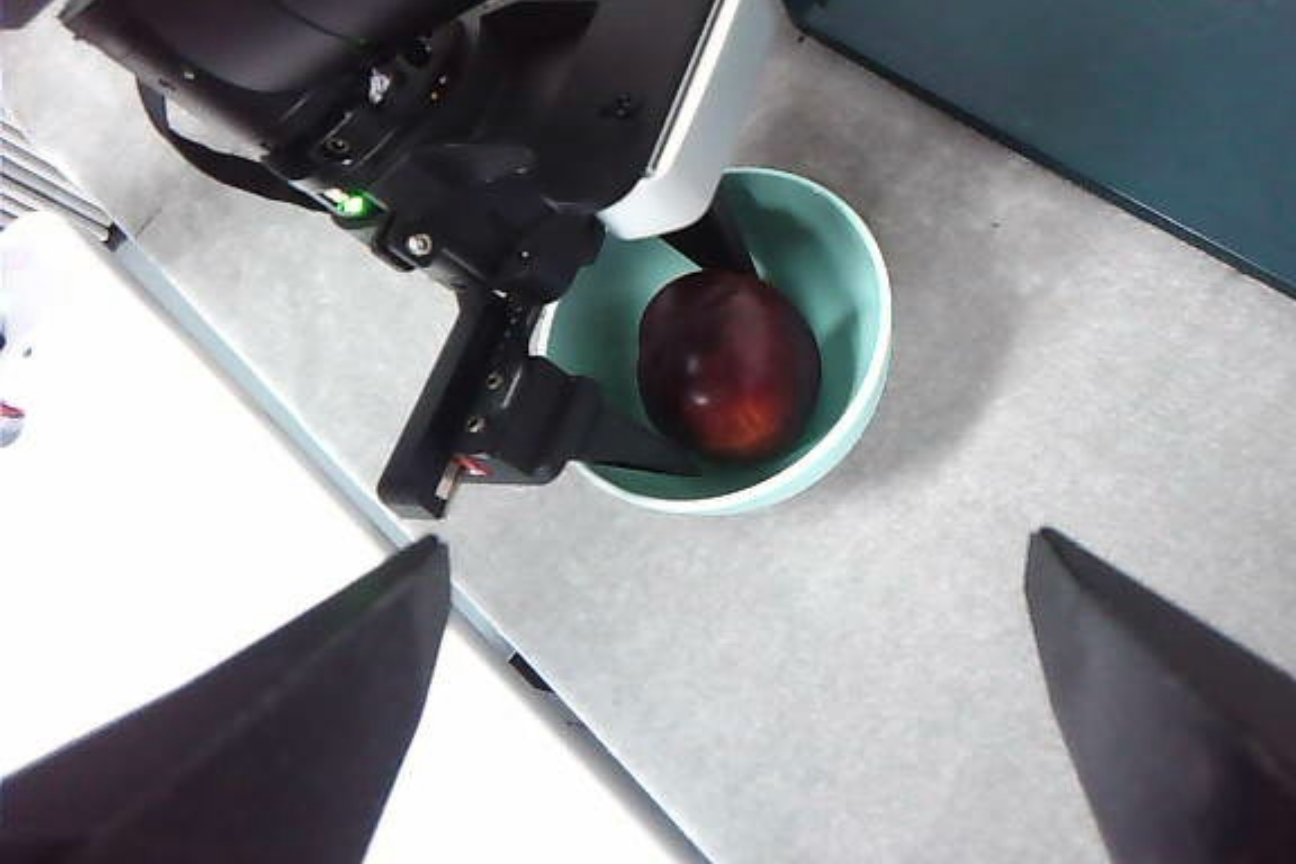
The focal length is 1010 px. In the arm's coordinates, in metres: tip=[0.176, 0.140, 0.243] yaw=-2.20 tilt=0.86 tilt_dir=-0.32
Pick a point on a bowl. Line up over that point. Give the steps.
Bowl: at (849, 307)
Going straight down, the gripper lands at: (973, 705)
Gap right in the picture ≈ -0.026 m
Gap up in the picture ≈ 0.126 m
Picture right, in the arm's axes = (cos(yaw), sin(yaw)) = (cos(-2.20), sin(-2.20)) = (-0.589, -0.808)
Picture up, in the arm's axes = (-sin(yaw), cos(yaw)) = (0.808, -0.589)
Move = gap right · picture right + gap up · picture up = -0.026 · (-0.589, -0.808) + 0.126 · (0.808, -0.589) = (0.117, -0.053) m
Target = tip + move = (0.176, 0.140) + (0.117, -0.053) = (0.293, 0.087) m
Distance to move = √(0.117² + (-0.053)²) = 0.128 m
Lined up already (within 0.02 m)? 0.128 ≥ 0.02, so no
